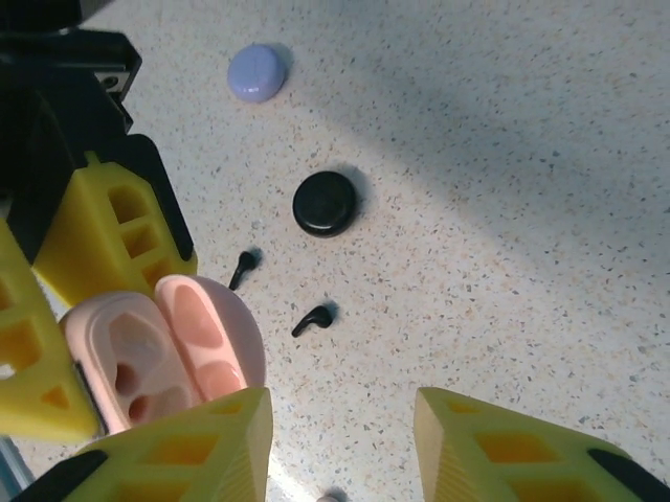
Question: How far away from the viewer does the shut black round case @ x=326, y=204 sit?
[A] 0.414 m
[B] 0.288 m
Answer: B

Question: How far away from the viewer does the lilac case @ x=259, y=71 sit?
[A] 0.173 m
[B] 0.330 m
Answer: B

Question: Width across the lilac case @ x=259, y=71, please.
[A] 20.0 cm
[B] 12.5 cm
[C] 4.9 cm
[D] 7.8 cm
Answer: C

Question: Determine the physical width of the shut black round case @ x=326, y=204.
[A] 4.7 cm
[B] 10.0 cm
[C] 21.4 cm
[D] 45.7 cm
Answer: A

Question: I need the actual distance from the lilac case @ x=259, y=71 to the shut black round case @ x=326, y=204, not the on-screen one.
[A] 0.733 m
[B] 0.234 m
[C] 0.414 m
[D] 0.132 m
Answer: D

